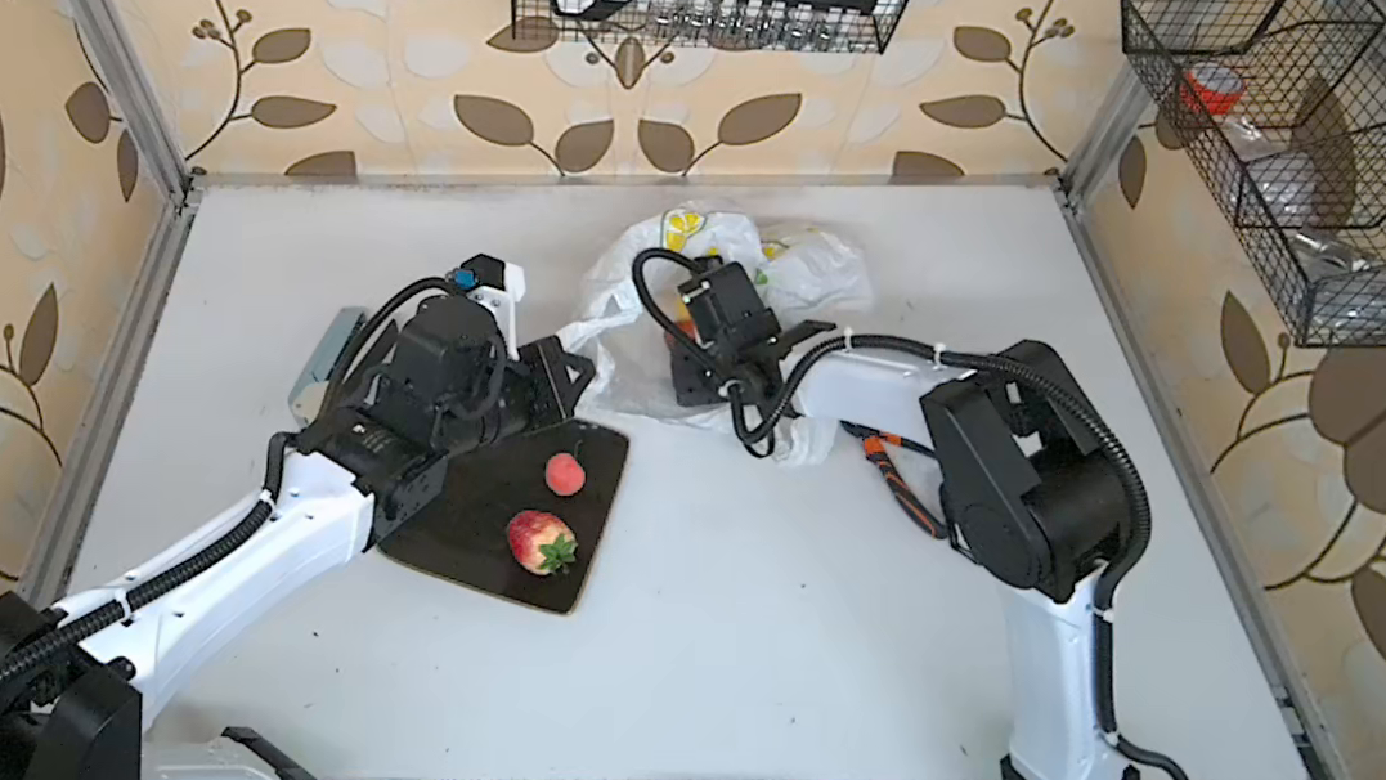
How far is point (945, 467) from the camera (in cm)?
57.7
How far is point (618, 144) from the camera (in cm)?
122.4
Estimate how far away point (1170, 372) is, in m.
1.094
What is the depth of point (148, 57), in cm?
112.5
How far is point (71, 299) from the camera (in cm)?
102.6
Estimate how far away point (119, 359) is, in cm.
112.0
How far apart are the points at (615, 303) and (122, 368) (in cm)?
62.9
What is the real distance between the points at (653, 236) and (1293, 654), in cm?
72.2
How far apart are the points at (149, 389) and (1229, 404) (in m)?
1.153
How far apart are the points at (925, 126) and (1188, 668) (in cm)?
65.6
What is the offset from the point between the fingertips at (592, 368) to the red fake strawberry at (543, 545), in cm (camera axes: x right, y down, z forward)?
-4.3, 16.4, 4.2
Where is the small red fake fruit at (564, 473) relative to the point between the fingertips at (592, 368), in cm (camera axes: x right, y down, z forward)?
-2.5, 11.3, 10.9
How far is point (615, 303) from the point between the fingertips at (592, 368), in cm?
6.9
